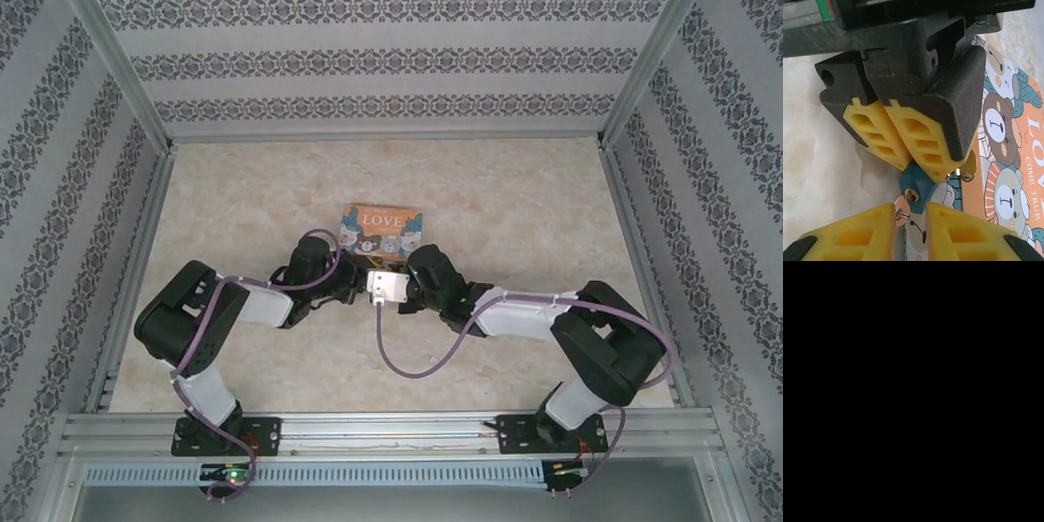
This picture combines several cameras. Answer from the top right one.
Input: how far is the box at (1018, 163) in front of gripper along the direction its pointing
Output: 2.5 in from the fingertips.
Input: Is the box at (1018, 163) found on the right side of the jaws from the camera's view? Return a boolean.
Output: True
